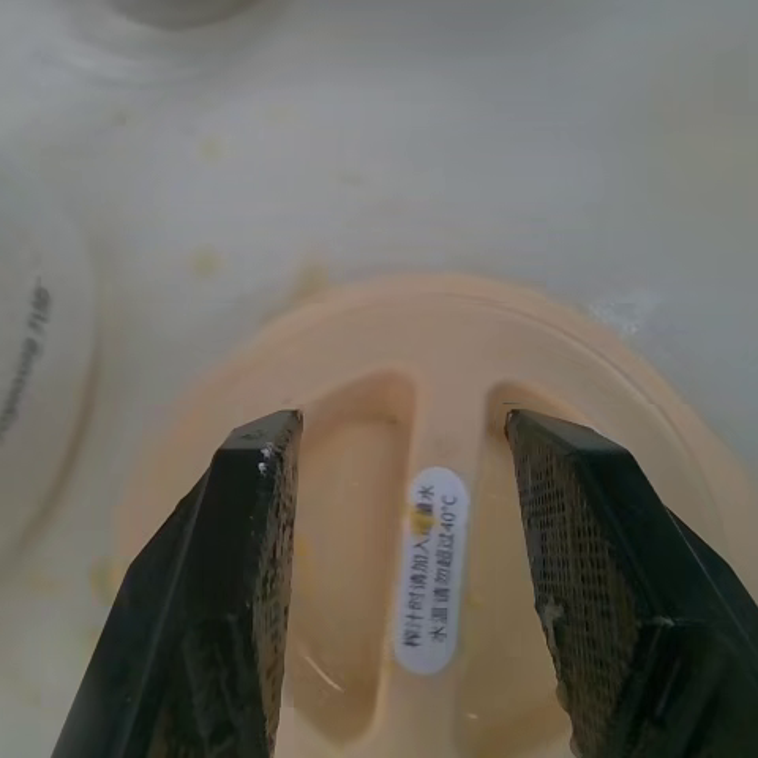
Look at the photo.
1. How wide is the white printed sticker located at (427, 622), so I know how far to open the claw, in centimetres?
1.1 cm
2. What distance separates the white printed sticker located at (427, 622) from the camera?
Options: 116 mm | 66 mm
116 mm
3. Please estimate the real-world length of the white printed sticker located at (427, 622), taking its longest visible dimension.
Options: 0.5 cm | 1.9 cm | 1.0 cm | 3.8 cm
3.8 cm
